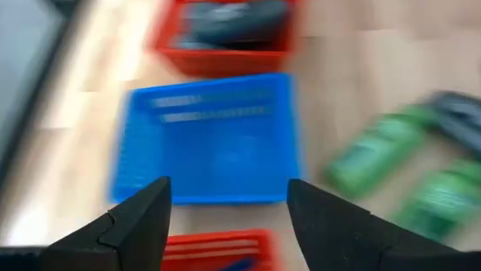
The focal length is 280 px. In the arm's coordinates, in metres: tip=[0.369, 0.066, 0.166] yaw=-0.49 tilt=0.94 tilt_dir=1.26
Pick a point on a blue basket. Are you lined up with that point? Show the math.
Blue basket: at (210, 136)
Spot straight below the gripper: (257, 248)
Gap right in the picture ≈ -0.038 m
Gap up in the picture ≈ 0.117 m
Picture right, in the arm's axes = (cos(yaw), sin(yaw)) = (cos(-0.49), sin(-0.49)) = (0.882, -0.471)
Picture up, in the arm's axes = (-sin(yaw), cos(yaw)) = (0.471, 0.882)
Move = gap right · picture right + gap up · picture up = -0.038 · (0.882, -0.471) + 0.117 · (0.471, 0.882) = (0.022, 0.121) m
Goal = tip + move = (0.369, 0.066) + (0.022, 0.121) = (0.391, 0.187) m
Length of the move = √(0.022² + 0.121²) = 0.123 m
Lined up (within 0.02 m)? 0.123 ≥ 0.02, so no
